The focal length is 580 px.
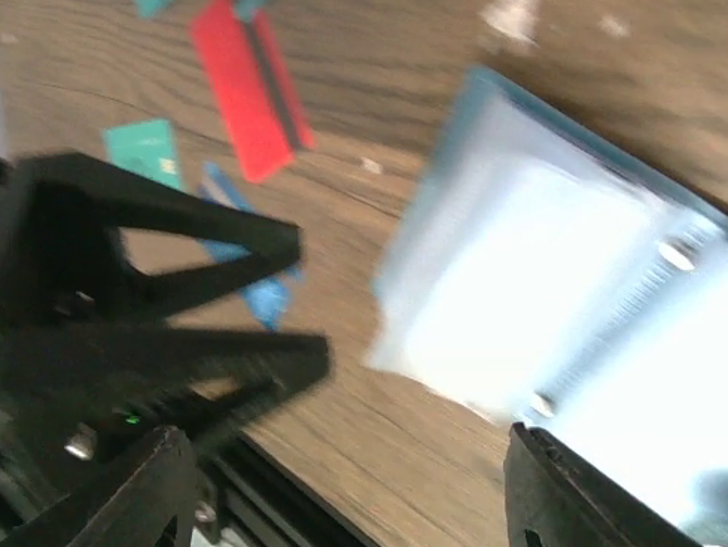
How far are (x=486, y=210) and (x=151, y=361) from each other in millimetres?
111

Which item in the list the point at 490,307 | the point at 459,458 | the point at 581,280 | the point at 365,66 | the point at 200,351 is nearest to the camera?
the point at 200,351

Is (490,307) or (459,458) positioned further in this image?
(459,458)

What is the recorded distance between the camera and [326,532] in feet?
1.133

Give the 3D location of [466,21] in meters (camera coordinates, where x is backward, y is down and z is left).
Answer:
(-0.185, -0.081, -0.033)

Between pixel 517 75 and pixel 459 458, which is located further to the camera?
pixel 459 458

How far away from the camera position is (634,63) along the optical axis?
6.18 inches

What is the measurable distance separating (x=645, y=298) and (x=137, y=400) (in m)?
0.135

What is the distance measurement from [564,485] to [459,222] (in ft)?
0.413

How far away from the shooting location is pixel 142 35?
316mm

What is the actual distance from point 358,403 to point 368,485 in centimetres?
4.7

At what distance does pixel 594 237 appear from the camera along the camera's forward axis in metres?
0.167

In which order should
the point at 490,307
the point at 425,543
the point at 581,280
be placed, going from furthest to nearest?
1. the point at 425,543
2. the point at 490,307
3. the point at 581,280

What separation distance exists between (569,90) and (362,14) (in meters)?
0.085

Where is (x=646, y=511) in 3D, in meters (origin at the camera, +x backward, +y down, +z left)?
(-0.068, 0.027, -0.032)

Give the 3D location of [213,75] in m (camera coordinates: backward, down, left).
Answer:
(-0.282, -0.099, 0.075)

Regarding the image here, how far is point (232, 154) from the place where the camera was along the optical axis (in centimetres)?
29.1

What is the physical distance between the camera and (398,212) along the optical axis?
0.229 metres

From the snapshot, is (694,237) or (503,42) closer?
(694,237)

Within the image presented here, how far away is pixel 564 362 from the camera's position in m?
0.187

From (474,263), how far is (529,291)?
0.066 feet

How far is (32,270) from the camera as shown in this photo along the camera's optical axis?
0.491 feet

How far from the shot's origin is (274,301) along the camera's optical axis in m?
0.304
